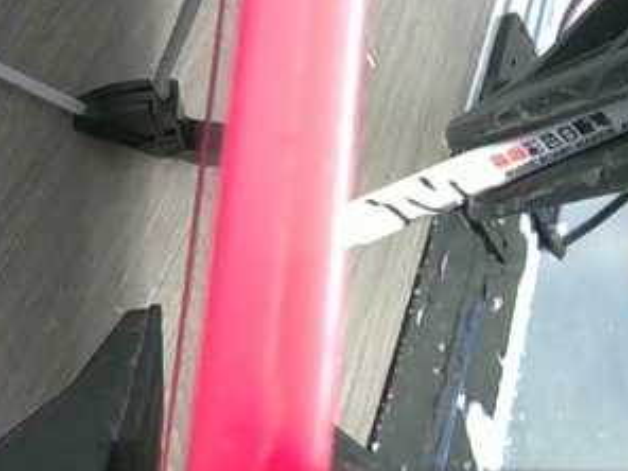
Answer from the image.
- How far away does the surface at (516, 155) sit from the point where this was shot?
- About 21 centimeters.
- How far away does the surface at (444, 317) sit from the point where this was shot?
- About 56 centimeters.
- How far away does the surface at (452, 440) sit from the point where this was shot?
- About 54 centimeters.
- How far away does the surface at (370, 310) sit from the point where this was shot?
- About 49 centimeters.
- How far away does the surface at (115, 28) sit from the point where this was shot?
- About 36 centimeters.
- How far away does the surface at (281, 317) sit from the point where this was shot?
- About 6 centimeters.
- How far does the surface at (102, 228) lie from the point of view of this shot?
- About 34 centimeters.
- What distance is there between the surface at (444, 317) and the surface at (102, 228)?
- About 27 centimeters.
